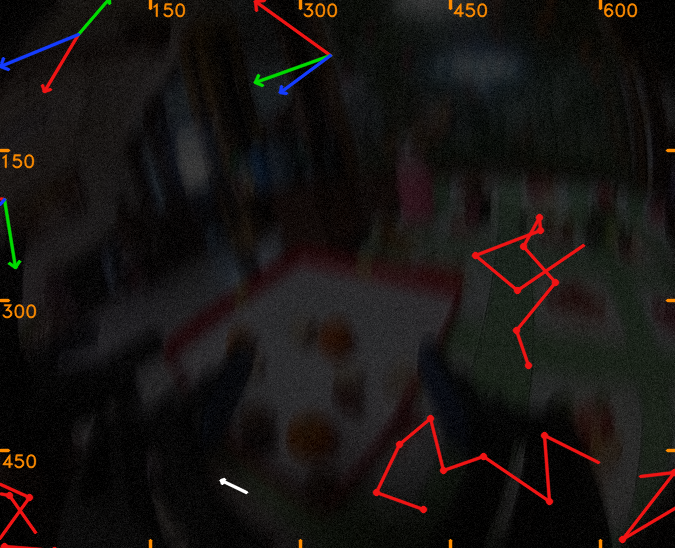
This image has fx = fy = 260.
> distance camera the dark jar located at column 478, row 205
Its depth is about 0.444 m.
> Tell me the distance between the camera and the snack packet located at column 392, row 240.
Maybe 0.426 m.
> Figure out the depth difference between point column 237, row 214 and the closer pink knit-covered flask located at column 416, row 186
by 1.618 m
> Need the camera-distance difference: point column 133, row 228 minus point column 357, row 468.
It's 2.169 m farther away.
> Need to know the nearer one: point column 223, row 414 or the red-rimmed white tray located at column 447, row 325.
It looks like point column 223, row 414 is nearer.
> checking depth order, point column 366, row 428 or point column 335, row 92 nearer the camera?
The nearer one is point column 366, row 428.
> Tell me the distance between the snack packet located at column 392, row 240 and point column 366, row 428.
Looks like 0.318 m.
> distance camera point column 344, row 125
About 1.324 m from the camera.
